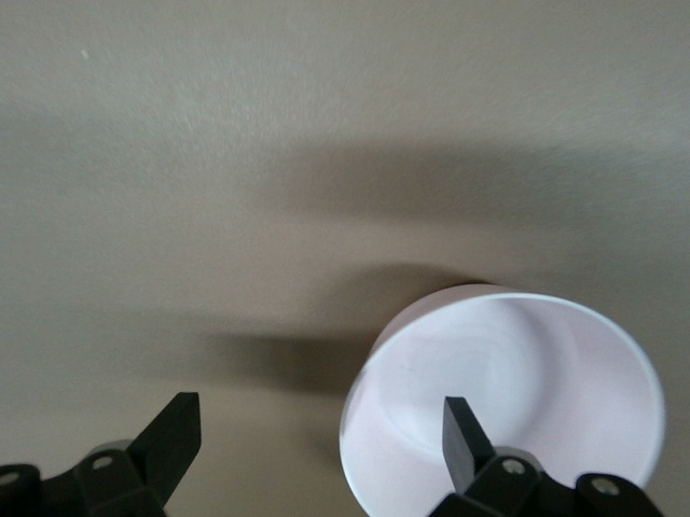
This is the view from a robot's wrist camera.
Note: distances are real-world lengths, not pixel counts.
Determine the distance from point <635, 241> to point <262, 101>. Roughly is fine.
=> around 7 inches
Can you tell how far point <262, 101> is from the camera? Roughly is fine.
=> around 7 inches
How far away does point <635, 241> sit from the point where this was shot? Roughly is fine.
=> around 7 inches
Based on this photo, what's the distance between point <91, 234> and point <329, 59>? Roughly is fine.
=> around 5 inches
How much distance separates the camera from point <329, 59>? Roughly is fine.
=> around 6 inches
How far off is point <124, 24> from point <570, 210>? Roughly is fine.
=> around 8 inches
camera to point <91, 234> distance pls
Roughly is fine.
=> around 7 inches
